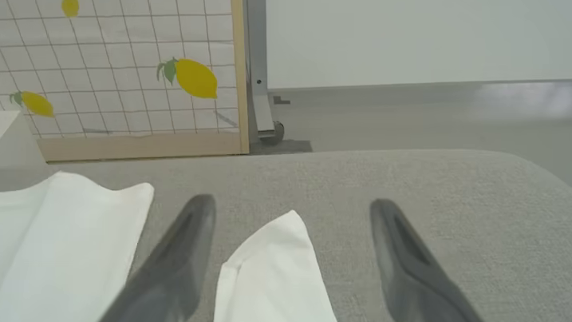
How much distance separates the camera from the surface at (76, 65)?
76.5 cm
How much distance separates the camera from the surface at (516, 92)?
124.3 cm
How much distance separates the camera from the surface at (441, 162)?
37.7 cm
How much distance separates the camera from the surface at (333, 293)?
24.6 cm
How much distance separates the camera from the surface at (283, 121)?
110.7 cm
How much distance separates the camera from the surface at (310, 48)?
97.4 cm
